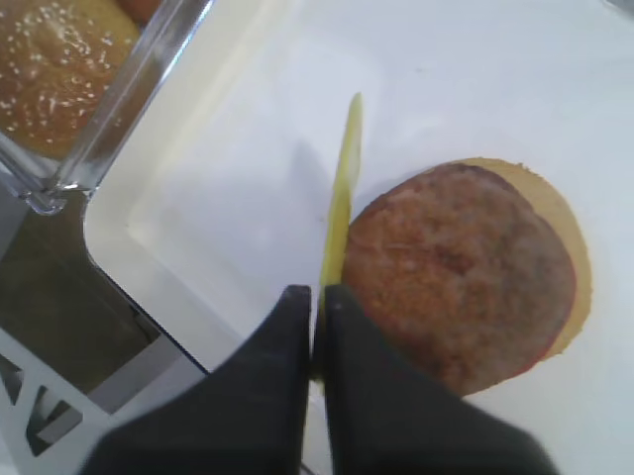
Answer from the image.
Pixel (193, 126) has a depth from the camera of 27.1 cm.
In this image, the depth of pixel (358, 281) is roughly 20.3 cm.
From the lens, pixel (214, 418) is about 6.0 cm away.
